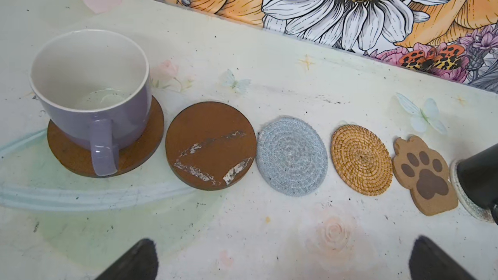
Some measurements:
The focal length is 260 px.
Depth-wise, along the approach, the grey-blue woven round at (x=291, y=156) lies in front of the fingers by 227 mm.
The gap from the gripper tips to the tan rattan round at (x=362, y=159) is around 325 mm.
